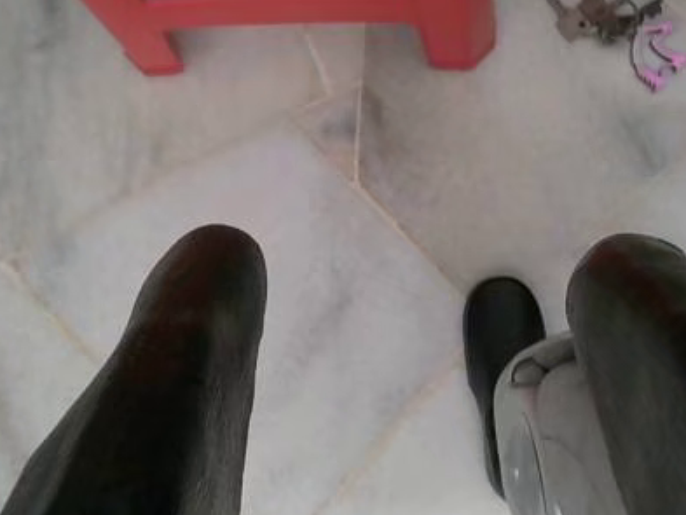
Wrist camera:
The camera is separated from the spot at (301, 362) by 64 cm.
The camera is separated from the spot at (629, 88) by 61 cm.
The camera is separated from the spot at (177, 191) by 66 cm.
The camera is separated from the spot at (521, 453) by 32 cm.
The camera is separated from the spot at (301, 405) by 64 cm.
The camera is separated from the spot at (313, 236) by 64 cm.
